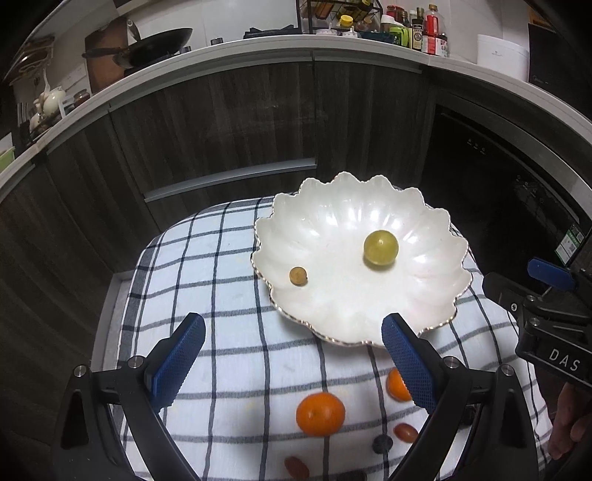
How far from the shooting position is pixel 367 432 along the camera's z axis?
0.167 meters

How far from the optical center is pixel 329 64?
0.449 metres

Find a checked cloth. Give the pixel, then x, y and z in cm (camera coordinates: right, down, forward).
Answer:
(221, 333), at (-8.8, 10.0, 25.8)

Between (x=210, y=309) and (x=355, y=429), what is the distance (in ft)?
0.748

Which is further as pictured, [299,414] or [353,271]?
[353,271]

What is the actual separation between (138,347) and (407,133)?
35.10 inches

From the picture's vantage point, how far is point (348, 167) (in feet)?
2.322

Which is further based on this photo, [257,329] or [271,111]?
[271,111]

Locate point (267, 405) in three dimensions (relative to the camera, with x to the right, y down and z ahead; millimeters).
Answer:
(-27, 161, 199)

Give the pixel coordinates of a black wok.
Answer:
(159, 42)

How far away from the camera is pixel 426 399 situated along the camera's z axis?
2.23 inches

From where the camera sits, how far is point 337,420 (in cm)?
16.0

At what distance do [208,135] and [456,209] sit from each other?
780mm

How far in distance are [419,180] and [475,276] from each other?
588 mm

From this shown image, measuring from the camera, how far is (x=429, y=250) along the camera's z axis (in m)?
0.295

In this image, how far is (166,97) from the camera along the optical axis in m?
0.431

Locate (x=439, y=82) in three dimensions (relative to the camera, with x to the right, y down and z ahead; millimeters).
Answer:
(452, -524, 442)

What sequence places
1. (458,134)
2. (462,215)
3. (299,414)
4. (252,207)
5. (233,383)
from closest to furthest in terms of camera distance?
(299,414) < (233,383) < (252,207) < (458,134) < (462,215)

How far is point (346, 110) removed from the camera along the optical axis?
558mm

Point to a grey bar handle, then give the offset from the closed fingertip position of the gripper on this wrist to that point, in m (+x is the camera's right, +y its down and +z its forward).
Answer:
(229, 180), offset (-0.195, -0.257, 0.528)

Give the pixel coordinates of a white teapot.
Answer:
[51,100]
